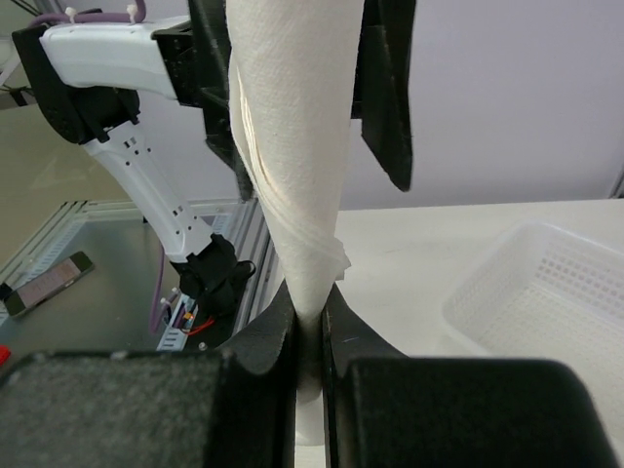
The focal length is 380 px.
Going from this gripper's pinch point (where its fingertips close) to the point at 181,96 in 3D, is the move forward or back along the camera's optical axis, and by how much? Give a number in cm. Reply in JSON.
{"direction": "forward", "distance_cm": 16.5}

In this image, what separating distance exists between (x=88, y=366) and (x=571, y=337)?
25.03 inches

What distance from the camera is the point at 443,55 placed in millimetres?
639

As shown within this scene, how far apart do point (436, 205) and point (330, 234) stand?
0.796m

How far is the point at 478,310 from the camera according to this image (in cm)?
55.2

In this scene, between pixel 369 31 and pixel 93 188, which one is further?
pixel 93 188

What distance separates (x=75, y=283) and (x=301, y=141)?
2.747 feet

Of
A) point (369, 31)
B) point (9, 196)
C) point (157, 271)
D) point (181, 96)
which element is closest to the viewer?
point (369, 31)

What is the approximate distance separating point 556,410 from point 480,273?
1.747ft

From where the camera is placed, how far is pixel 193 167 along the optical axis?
850 mm

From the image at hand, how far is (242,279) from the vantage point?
67.6cm

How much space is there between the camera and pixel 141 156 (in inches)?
18.80

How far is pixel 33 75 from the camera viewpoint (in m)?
0.396

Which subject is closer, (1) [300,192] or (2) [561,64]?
(1) [300,192]

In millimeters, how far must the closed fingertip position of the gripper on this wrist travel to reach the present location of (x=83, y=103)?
403

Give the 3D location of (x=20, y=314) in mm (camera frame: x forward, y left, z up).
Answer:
(706, 553, -145)

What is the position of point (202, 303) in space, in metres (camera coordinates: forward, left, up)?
(0.614, 0.184, -0.108)

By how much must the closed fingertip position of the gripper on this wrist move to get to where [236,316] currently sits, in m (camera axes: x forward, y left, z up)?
(0.483, 0.132, -0.115)

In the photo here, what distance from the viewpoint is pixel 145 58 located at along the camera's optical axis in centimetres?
31.4

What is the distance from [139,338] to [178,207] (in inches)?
10.47

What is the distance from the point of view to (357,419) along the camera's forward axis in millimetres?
33

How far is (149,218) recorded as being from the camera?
0.517m

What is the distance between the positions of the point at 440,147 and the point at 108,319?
0.702 meters

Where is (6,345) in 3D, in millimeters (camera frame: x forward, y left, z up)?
(662, 545, -191)

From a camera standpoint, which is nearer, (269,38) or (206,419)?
(206,419)

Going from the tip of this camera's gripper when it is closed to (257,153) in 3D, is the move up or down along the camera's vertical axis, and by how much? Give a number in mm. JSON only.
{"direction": "up", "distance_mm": 36}

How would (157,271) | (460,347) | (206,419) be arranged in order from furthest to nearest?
(157,271) > (460,347) > (206,419)
